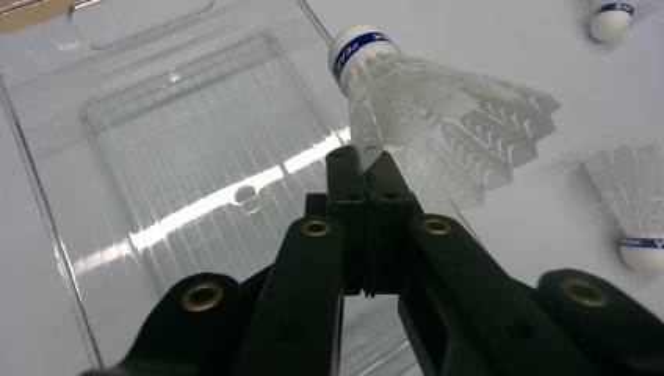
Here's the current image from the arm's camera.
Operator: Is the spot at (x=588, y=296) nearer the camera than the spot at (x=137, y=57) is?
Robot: Yep.
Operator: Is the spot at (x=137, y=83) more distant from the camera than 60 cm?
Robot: Nope.
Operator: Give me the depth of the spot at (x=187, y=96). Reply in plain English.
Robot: The picture puts the spot at (x=187, y=96) at a depth of 25.2 cm.
